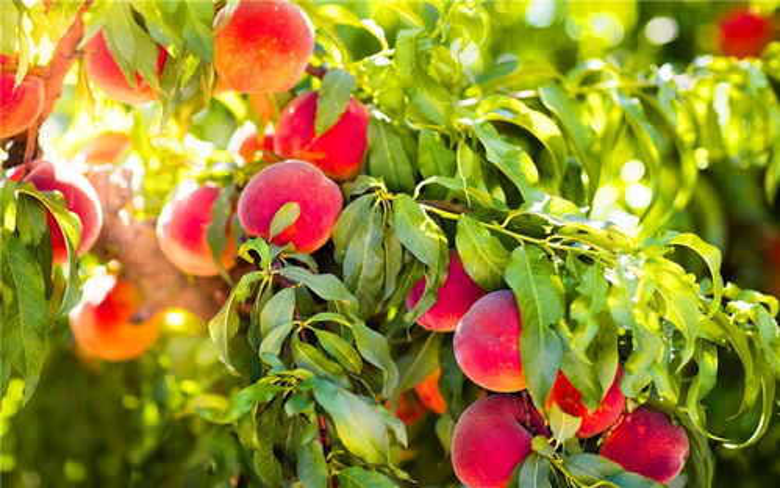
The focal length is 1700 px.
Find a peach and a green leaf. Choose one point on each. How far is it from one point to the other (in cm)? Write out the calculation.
Peach: at (296, 191), depth ≈ 125.0 cm
Green leaf: at (538, 316), depth ≈ 111.3 cm
Gap across the image ≈ 18.8 cm
Depth gap = 125.0 − 111.3 = 13.7 cm
Straight-line distance = √(gap across the image² + depth gap²) = √(18.8² + 13.7²) = 23.3 cm
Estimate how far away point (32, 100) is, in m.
1.295
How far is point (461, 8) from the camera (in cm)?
132.7
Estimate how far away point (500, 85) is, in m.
1.482
